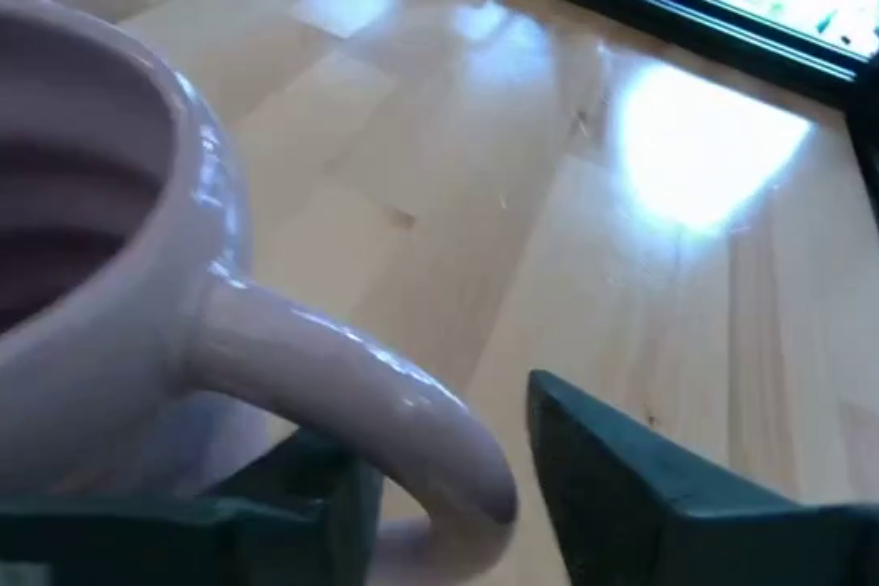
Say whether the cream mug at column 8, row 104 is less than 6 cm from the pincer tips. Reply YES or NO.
NO
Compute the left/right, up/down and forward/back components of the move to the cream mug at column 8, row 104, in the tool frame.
left 9.4 cm / up 5.6 cm / forward 2.0 cm
